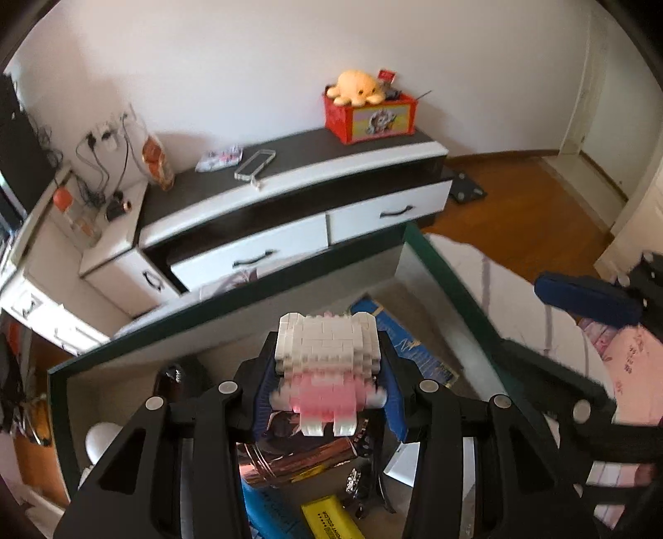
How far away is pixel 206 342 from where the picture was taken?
0.141 m

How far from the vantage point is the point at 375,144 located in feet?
2.821

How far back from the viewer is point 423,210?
1051 mm

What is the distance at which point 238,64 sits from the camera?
0.636 metres

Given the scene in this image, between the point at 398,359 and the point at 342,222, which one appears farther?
the point at 342,222

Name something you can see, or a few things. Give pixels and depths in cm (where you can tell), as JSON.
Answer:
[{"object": "yellow pack", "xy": [331, 518]}, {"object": "low black-and-white cabinet", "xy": [289, 194]}, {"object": "red toy box", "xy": [368, 111], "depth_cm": 77.4}, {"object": "dark-green-rimmed storage box", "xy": [448, 282], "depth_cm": 12.5}, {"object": "blue carton", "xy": [414, 353]}, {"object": "shiny copper tin", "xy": [298, 452], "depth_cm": 8.7}]

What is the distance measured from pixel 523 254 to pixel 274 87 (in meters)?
1.381

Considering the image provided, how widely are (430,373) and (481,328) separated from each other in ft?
0.132

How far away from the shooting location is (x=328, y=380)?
0.086 metres

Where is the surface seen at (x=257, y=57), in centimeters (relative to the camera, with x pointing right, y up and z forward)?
(-24.0, 76.1, 64.0)

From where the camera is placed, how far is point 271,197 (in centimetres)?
73.2

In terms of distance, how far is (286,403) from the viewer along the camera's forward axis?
8.4 centimetres

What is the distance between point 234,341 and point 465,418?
0.139 metres

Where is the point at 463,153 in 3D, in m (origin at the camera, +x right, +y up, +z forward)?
(0.913, 0.785, 1.375)

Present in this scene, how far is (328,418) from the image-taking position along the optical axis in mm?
80

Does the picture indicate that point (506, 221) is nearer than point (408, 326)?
No

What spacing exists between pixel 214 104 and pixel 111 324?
0.926m

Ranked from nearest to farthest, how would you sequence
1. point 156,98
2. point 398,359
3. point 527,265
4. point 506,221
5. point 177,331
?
point 398,359 → point 177,331 → point 156,98 → point 527,265 → point 506,221
